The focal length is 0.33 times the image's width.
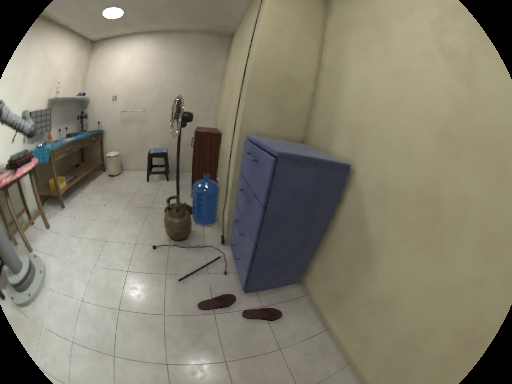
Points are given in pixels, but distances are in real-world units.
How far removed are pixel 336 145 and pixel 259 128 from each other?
49.7cm

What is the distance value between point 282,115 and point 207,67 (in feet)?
6.637

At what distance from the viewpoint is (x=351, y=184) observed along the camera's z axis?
2.570ft

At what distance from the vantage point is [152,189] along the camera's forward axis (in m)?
2.010

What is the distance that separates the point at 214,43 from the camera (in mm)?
1906

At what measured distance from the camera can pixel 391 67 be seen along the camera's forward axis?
45.0 cm

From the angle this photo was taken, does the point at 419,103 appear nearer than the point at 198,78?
Yes

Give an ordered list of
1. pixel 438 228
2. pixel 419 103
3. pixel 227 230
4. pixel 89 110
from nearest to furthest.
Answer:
pixel 438 228 < pixel 419 103 < pixel 227 230 < pixel 89 110

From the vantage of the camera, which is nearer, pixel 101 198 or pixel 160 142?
pixel 101 198

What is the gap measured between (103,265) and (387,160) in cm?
188.1

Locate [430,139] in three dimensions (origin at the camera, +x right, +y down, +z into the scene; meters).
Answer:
(0.656, -0.197, 0.365)

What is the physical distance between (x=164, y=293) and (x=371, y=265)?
120.0cm

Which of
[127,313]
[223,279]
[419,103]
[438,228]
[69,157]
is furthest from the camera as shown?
[69,157]

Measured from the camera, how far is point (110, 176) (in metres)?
2.052

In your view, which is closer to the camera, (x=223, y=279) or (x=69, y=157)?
(x=223, y=279)

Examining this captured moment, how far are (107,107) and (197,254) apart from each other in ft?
9.285

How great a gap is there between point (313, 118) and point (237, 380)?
65.27 inches

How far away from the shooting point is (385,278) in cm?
52.6

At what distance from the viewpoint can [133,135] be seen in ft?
7.145

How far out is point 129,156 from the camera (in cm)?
229.6

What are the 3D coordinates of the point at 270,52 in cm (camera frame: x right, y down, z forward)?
(9.3, -89.6, 82.0)

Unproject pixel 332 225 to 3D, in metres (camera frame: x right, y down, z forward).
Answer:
(0.447, 0.196, 0.904)

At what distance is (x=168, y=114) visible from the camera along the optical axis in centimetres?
224.6
